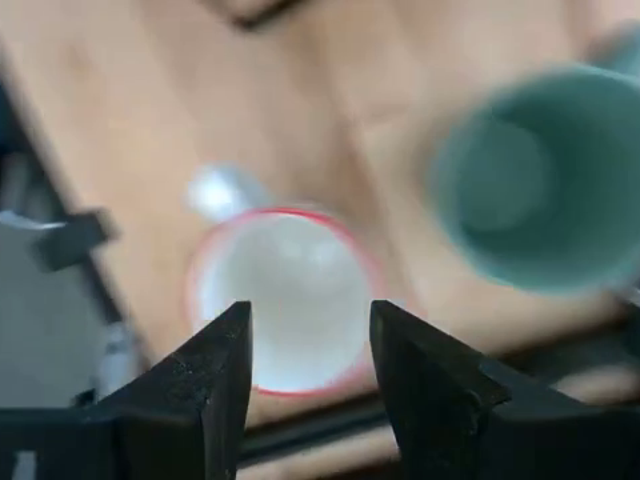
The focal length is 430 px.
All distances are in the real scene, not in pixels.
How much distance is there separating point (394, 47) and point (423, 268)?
13.1 cm

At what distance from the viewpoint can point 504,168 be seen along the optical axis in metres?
0.258

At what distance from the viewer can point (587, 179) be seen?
8.89 inches

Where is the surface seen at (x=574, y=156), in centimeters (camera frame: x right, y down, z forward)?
(12.9, -4.2, 23.5)

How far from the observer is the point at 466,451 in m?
0.065

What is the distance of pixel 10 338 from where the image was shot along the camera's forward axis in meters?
1.202

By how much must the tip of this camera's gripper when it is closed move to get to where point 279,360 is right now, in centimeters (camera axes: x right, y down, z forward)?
(-1.5, 2.9, 6.3)

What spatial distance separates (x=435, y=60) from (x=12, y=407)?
62.16 inches

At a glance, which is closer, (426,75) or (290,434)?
(426,75)

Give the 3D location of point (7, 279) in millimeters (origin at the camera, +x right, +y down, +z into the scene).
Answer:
(-915, 115, 1163)

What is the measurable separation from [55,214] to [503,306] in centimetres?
30.1

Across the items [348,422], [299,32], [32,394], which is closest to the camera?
[299,32]

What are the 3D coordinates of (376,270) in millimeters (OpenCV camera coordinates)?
(35, 19, 276)

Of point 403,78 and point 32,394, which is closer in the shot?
point 403,78

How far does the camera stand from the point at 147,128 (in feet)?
0.880

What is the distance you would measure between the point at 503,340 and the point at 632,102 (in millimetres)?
155

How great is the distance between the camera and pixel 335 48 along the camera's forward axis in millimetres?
253

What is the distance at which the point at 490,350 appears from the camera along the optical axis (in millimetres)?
282

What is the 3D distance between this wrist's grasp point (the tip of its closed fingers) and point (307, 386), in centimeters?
7.0

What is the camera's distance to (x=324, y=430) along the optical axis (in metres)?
0.288

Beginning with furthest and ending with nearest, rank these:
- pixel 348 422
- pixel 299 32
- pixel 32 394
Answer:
pixel 32 394
pixel 348 422
pixel 299 32

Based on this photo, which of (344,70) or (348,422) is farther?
(348,422)

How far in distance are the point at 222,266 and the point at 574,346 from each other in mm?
223

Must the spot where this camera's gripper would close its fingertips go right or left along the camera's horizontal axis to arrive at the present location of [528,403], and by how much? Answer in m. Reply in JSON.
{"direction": "right", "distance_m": 0.030}

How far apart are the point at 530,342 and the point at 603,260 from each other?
106 millimetres

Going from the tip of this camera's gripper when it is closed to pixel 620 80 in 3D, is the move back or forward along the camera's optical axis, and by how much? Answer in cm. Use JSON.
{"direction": "forward", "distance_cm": 5.8}

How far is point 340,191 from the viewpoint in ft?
0.881
